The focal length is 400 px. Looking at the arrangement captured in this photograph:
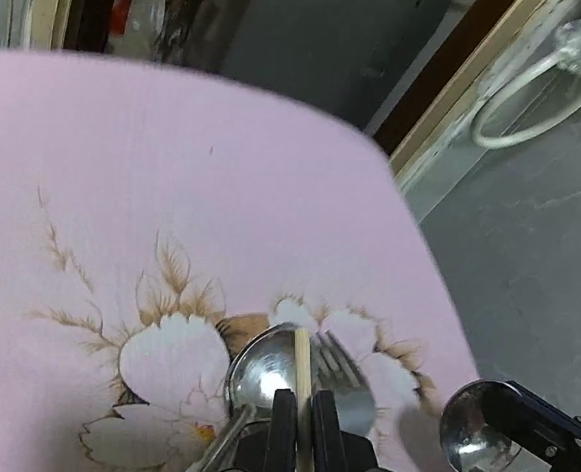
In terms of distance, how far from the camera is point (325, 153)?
1.016 ft

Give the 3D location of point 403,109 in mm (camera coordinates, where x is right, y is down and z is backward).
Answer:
(241, -283, -823)

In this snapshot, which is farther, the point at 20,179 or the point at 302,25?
the point at 302,25

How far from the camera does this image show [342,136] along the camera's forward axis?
338 mm

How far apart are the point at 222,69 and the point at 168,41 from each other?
620 millimetres

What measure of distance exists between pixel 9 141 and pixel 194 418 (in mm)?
187

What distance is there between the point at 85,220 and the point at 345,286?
155mm

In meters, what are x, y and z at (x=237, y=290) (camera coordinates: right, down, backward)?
(-0.028, 0.028, -0.208)

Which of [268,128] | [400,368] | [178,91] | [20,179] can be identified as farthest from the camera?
[268,128]

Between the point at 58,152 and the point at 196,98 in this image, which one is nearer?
the point at 58,152

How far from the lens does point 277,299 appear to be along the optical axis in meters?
0.215

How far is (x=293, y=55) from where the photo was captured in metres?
0.942

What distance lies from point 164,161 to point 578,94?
0.668 m

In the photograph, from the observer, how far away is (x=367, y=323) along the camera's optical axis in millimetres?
230

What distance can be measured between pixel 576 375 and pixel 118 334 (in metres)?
0.687

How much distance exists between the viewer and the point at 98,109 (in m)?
0.228

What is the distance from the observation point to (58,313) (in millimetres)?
156

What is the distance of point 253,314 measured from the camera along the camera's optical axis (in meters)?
0.203

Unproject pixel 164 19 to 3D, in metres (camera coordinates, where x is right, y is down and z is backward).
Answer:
(-0.452, -0.806, -1.256)

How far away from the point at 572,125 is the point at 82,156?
2.474ft

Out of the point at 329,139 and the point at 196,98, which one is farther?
the point at 329,139

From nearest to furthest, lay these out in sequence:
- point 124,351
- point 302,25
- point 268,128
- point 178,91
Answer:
point 124,351, point 178,91, point 268,128, point 302,25

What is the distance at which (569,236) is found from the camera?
0.579 m
